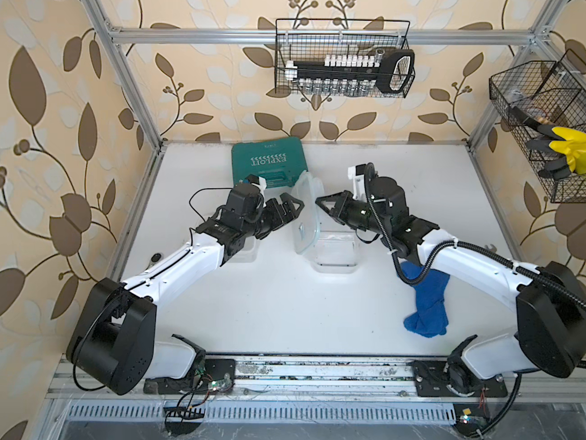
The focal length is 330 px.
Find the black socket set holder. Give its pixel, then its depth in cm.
(339, 76), 86.6 cm
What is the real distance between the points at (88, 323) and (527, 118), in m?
0.906
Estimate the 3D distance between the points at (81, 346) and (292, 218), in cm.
43.8
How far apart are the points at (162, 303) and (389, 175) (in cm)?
86.2
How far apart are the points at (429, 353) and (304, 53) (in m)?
0.846
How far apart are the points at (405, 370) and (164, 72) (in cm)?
105.9
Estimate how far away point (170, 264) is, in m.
0.515
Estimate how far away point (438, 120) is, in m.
1.196
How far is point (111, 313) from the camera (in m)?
0.463
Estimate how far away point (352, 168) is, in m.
0.787
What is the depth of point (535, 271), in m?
0.463
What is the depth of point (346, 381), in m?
0.758
